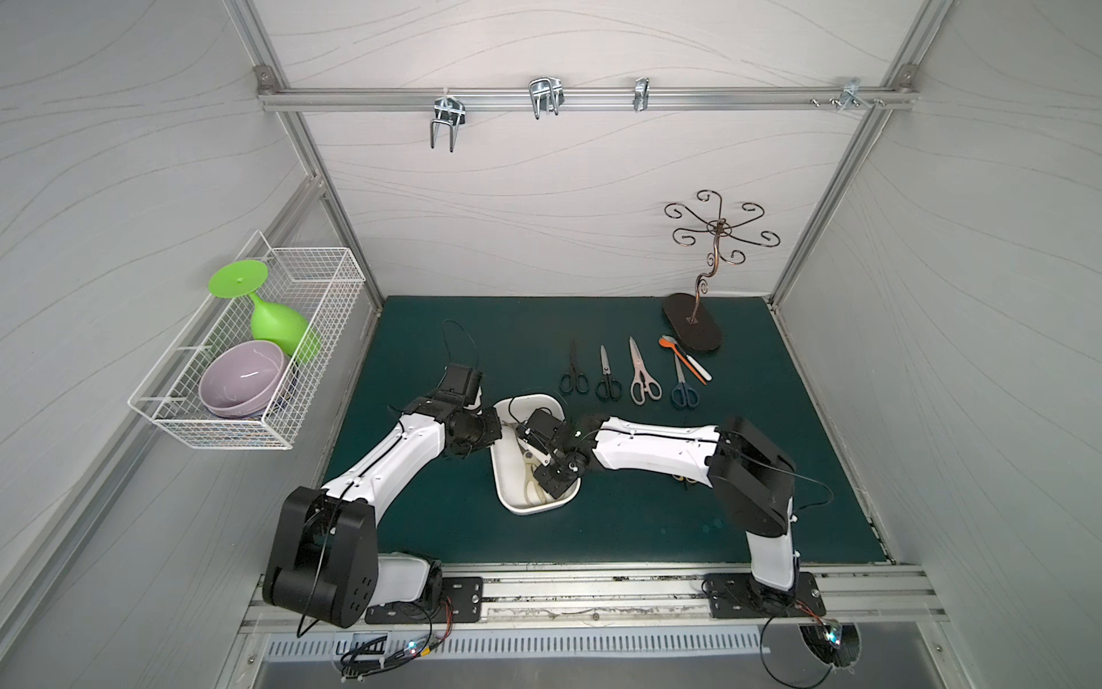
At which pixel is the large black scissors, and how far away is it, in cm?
(576, 380), 106.0 cm
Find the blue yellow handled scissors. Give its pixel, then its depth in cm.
(683, 394), 102.6 cm
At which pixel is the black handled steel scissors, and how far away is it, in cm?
(609, 387), 103.8 cm
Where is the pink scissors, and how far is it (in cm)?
(644, 386), 104.3 cm
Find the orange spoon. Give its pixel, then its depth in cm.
(663, 342), 113.8 cm
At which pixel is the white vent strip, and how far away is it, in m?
(551, 641), 0.721 m
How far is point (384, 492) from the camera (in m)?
0.483
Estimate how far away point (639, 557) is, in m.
0.799
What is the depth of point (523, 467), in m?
0.906
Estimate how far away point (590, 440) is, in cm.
62.2
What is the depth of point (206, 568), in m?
0.660
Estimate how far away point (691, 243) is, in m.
0.890
